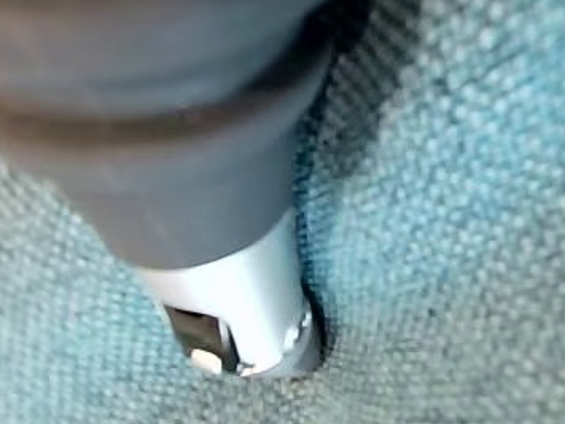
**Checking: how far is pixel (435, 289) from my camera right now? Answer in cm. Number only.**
7.0

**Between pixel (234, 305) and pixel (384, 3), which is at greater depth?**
pixel (234, 305)

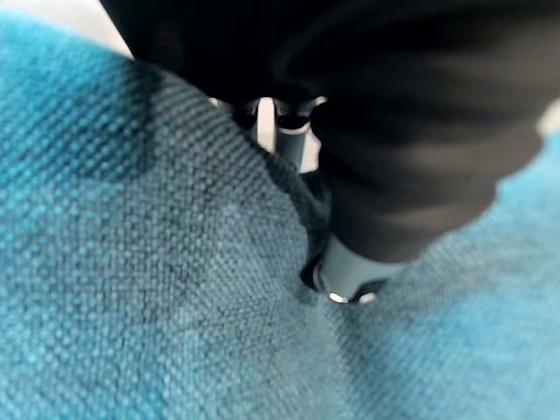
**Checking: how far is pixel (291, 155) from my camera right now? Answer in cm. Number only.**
15.0

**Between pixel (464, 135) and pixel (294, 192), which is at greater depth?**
pixel (294, 192)

